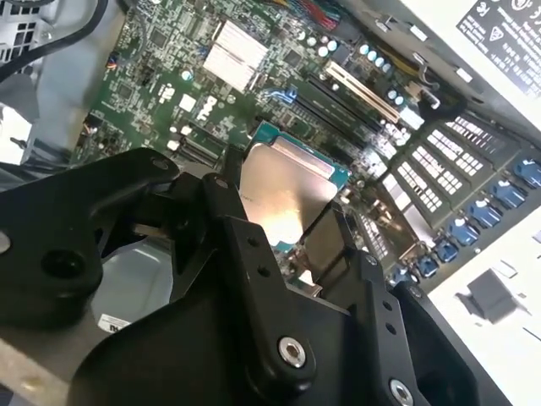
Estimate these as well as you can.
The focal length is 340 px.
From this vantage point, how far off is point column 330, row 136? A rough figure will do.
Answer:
Roughly 34cm.
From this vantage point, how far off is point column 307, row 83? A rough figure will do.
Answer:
31cm.
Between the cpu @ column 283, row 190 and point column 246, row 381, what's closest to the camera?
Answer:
Point column 246, row 381, by the look of it.
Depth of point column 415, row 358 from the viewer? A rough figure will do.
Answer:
10cm.
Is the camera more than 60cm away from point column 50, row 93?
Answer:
No
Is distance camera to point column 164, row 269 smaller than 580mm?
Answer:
Yes
